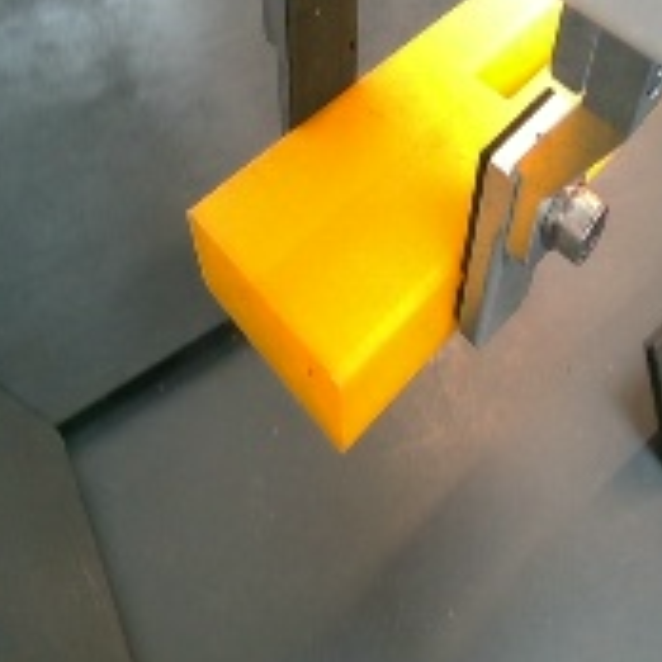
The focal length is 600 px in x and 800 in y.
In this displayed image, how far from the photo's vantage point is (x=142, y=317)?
0.255m

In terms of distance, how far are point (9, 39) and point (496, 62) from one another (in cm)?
18.7

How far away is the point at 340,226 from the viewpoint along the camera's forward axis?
0.135m

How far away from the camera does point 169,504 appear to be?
0.237 meters

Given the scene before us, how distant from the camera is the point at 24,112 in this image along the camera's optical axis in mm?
238

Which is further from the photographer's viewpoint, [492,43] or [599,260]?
[599,260]

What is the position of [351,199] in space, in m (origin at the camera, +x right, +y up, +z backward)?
(0.005, 0.023, -0.139)

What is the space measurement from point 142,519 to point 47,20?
15.3 cm

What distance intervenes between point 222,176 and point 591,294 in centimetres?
18.0

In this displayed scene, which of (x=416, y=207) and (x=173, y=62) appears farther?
(x=173, y=62)

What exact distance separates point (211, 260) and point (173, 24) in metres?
0.149

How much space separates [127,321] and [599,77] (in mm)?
204

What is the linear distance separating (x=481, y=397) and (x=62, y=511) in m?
0.170

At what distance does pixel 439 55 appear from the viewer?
169 mm

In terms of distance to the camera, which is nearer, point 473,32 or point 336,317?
point 336,317

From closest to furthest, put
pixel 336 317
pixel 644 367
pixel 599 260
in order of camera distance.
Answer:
pixel 336 317 < pixel 644 367 < pixel 599 260

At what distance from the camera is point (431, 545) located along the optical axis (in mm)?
227

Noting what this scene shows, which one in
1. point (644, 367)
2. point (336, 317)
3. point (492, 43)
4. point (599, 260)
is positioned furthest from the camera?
point (599, 260)

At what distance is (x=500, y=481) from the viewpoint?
0.784 ft

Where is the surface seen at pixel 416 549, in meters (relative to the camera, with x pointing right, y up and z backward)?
(0.033, -0.063, -0.226)

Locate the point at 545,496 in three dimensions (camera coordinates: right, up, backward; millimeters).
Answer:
(87, -50, -236)

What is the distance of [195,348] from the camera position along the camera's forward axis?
27.4 centimetres

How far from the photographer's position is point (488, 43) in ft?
0.564
